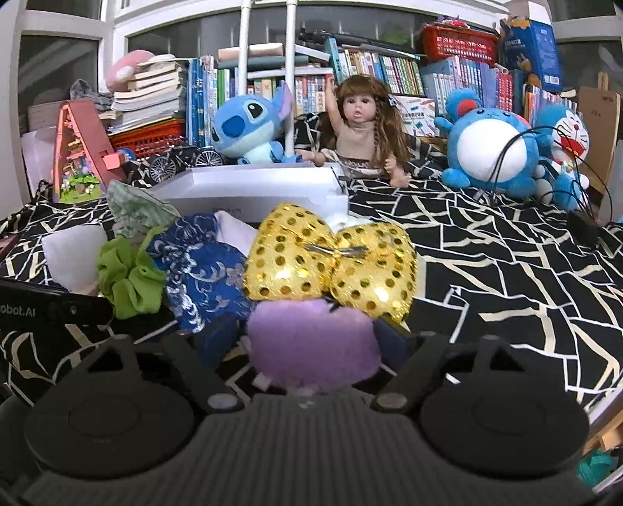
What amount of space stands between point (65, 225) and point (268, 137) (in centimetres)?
41.8

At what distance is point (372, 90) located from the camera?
488 mm

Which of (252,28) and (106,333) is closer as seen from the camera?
(106,333)

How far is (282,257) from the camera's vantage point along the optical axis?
17.9cm

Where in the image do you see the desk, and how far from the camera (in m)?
(486,253), 0.273 m

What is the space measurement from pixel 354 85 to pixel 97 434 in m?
0.589

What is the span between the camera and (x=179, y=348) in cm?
7.9

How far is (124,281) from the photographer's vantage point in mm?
184

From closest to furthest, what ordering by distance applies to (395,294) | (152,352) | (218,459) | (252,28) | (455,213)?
(218,459) → (152,352) → (395,294) → (455,213) → (252,28)

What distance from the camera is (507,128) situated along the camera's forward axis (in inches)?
16.77

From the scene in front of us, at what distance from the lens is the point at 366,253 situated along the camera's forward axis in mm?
180

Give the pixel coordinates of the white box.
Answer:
(249, 194)

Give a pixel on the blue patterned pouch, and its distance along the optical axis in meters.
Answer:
[203, 268], 0.177 meters

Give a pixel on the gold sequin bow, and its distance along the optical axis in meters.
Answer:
[331,260], 0.179 meters

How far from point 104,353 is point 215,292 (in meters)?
0.107

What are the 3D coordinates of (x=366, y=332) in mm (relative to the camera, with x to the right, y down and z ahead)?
(26, 38, 125)

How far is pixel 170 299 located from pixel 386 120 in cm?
50.3

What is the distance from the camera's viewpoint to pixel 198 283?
0.564ft

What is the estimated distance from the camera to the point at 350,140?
0.551 m

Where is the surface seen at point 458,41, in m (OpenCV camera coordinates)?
(0.395, -0.542, 0.540)

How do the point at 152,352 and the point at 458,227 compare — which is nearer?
the point at 152,352

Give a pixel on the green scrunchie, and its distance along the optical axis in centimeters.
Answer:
[130, 276], 18.5 centimeters
